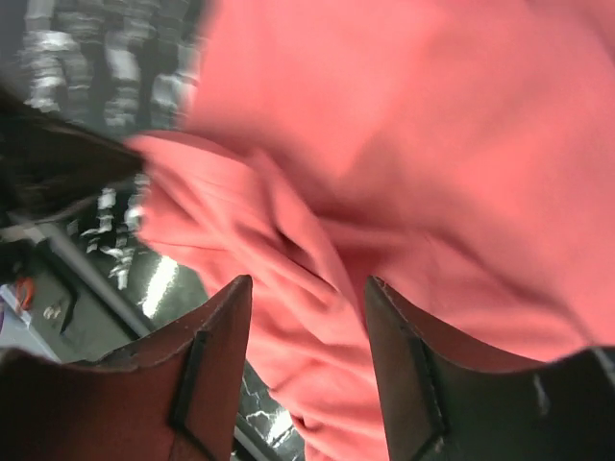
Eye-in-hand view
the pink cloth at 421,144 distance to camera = 0.190 meters
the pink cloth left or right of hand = Right
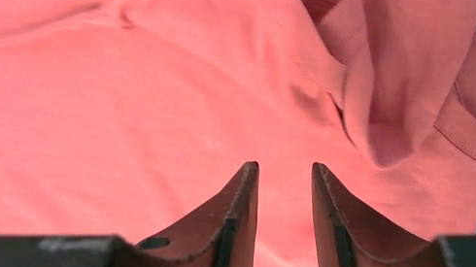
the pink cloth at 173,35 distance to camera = 0.224 meters
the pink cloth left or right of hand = Left
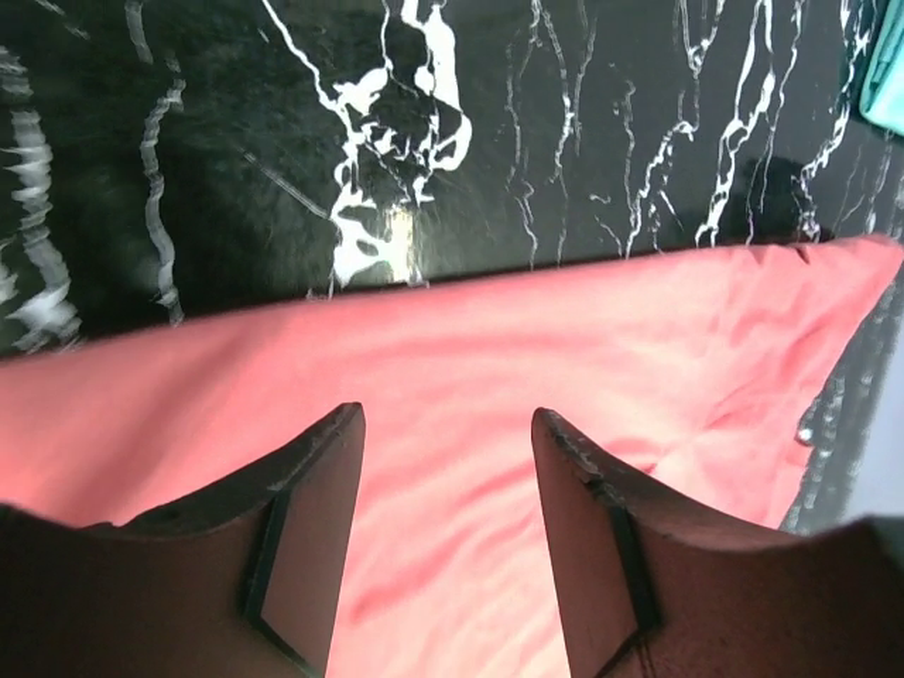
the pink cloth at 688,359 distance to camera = 0.318 meters
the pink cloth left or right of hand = Right
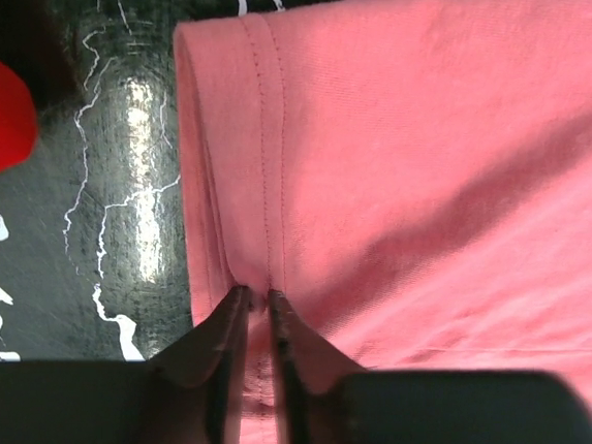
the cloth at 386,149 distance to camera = 0.127 meters
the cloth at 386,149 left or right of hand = Right
